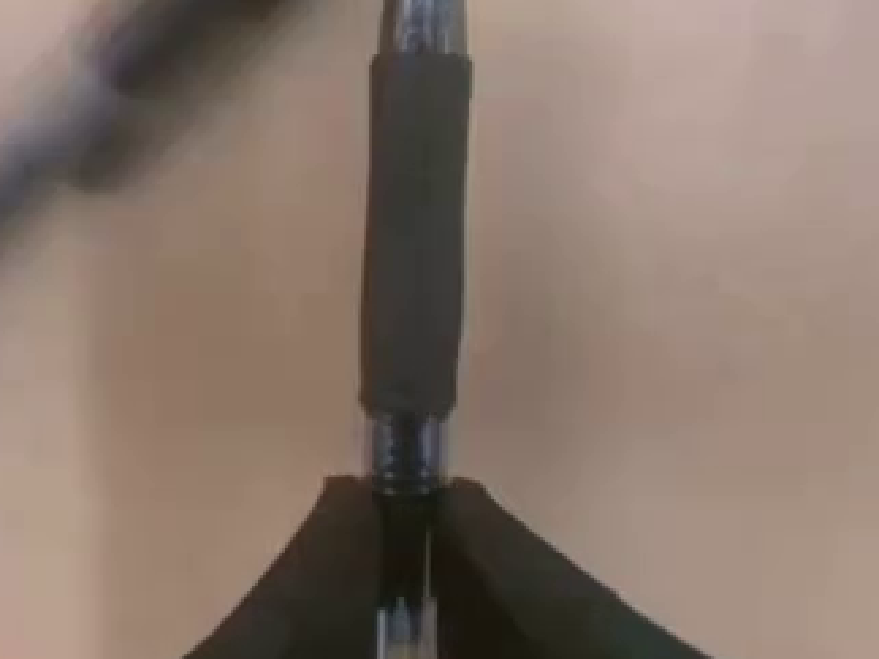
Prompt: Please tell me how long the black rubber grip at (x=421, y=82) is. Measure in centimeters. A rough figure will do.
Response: 4 cm.

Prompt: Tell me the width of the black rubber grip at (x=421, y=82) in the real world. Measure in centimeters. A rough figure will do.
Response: 1 cm.

